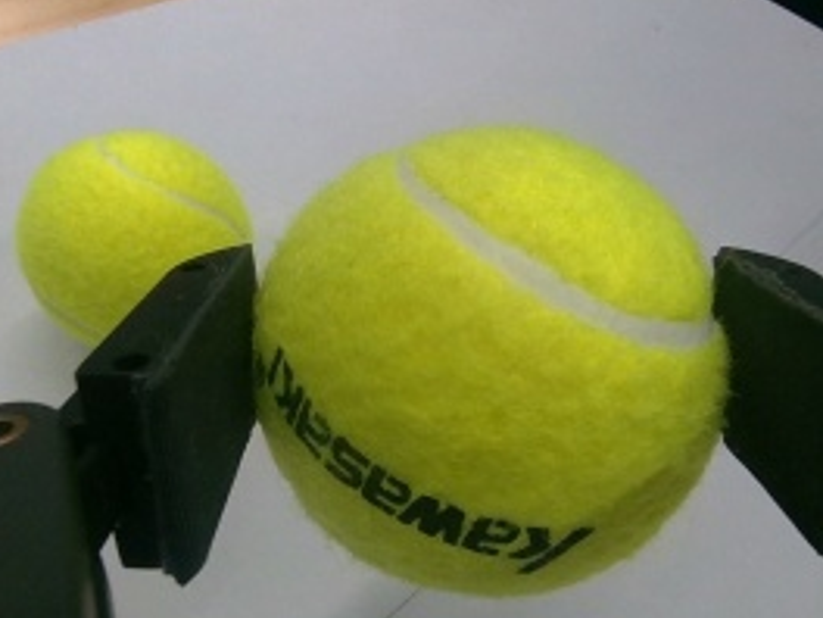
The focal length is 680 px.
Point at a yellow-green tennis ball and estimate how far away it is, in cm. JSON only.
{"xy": [135, 207], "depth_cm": 17.9}
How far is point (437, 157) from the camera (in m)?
0.093
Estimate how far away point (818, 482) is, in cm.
8.5
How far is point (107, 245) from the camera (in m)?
0.176
